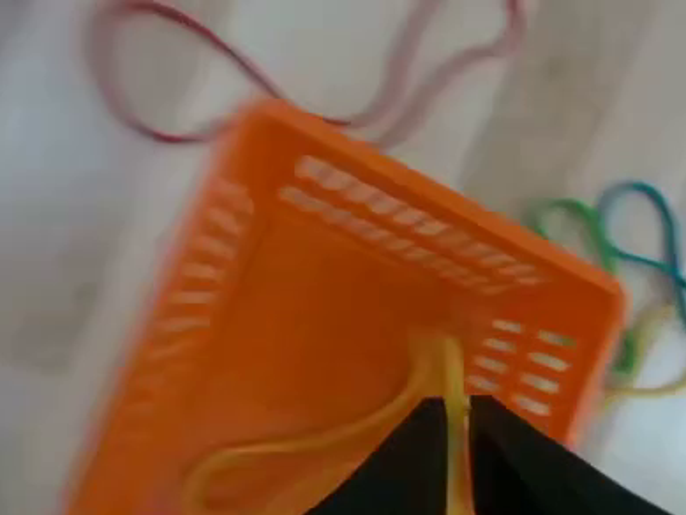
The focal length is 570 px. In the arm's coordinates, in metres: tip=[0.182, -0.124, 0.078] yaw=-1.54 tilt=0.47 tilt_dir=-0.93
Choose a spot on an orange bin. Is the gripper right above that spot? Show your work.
Orange bin: at (286, 300)
Going straight down, the gripper lands at: (342, 362)
Error right in the image ≈ -0.018 m
Error up in the image ≈ 0.021 m
Image right, in the arm's axes = (cos(yaw), sin(yaw)) = (cos(-1.54), sin(-1.54)) = (0.031, -1.000)
Image up, in the arm's axes = (-sin(yaw), cos(yaw)) = (1.000, 0.031)
Move = error right · image right + error up · image up = -0.018 · (0.031, -1.000) + 0.021 · (1.000, 0.031) = (0.020, 0.019) m
Target = tip + move = (0.182, -0.124) + (0.020, 0.019) = (0.202, -0.105) m
Distance to move = √(0.020² + 0.019²) = 0.028 m
Lined up (within 0.02 m)? 0.028 ≥ 0.02, so no
